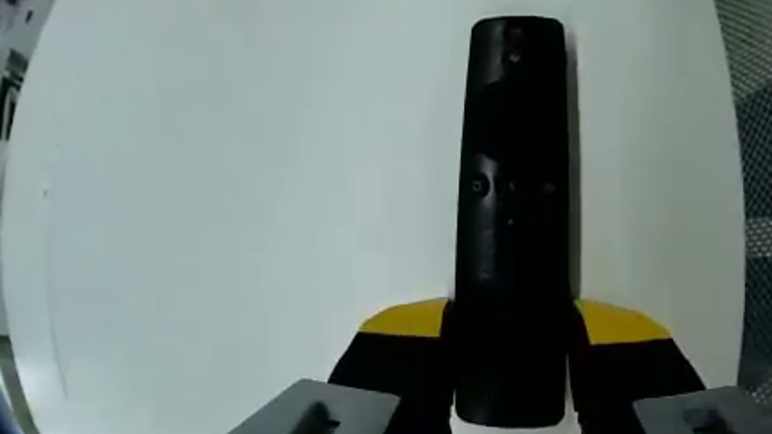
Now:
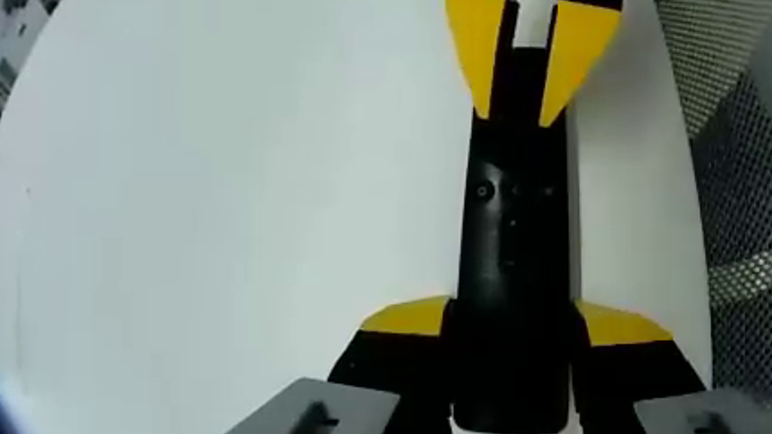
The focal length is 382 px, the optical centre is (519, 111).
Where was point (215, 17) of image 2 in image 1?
out of view
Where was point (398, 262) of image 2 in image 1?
[417, 256]
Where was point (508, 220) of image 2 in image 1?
moved
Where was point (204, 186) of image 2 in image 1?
[217, 176]
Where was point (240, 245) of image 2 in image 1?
[257, 238]
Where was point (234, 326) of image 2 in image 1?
[259, 319]
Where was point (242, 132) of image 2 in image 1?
[250, 116]
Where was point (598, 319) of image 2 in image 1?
on the gripper
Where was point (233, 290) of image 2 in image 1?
[254, 283]
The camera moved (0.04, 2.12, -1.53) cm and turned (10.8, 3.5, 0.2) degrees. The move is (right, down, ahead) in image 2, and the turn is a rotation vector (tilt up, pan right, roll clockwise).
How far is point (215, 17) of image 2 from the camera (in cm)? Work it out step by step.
In image 1: out of view, so can't triangulate
Depth ≈ 21.1 cm
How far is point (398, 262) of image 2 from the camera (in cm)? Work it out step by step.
In image 1: (417, 256)
Lens distortion: too large to triangulate
Depth ≈ 13.5 cm
